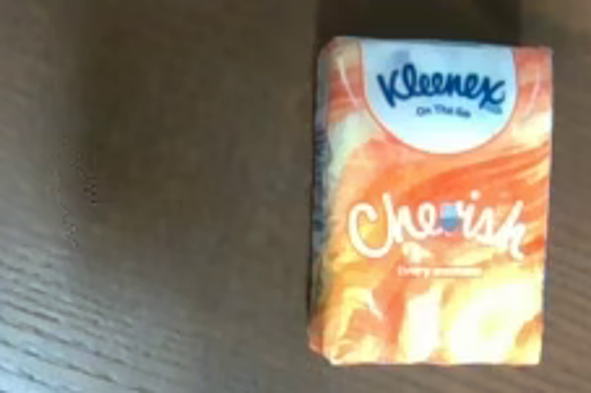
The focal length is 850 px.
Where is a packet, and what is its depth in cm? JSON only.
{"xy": [433, 110], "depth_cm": 19.0}
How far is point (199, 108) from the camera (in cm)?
21.2
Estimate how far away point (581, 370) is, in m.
0.229
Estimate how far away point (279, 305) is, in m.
0.217
